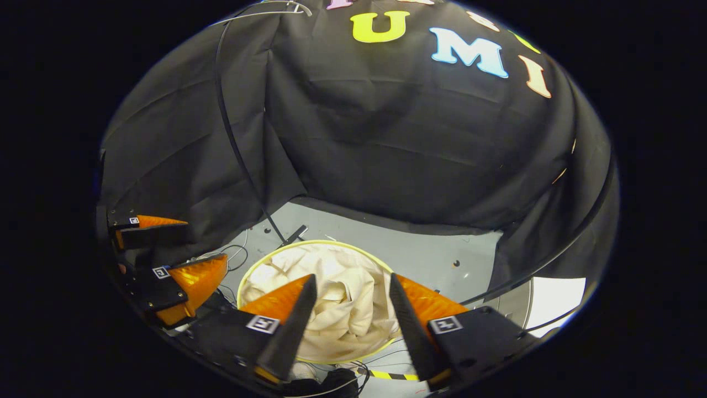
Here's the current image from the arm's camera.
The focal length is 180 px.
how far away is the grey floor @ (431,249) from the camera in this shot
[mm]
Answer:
870 millimeters
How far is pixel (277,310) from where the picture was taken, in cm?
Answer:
9.0 centimeters
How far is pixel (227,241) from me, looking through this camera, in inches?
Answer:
38.6 inches
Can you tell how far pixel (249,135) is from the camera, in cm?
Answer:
78.0 centimeters
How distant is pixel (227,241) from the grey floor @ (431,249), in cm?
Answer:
132.7 centimeters
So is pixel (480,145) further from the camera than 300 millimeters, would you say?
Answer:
yes
